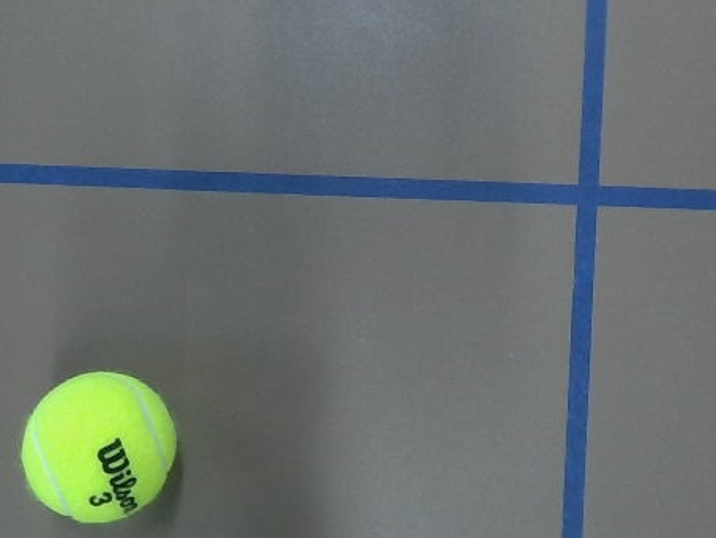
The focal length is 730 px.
The camera is separated from pixel (563, 38) by 37.8 centimeters.
A string stretched from pixel (13, 422) to pixel (358, 489) would measure 18.4 centimeters.
The distance from pixel (319, 308) to pixel (563, 38) is 18.2 centimeters.
The camera sees pixel (402, 519) at a depth of 36.5 centimeters.
From where the picture was taken, pixel (13, 422) is about 36.6 centimeters away.
From the lens, pixel (319, 308) is about 37.1 centimeters away.
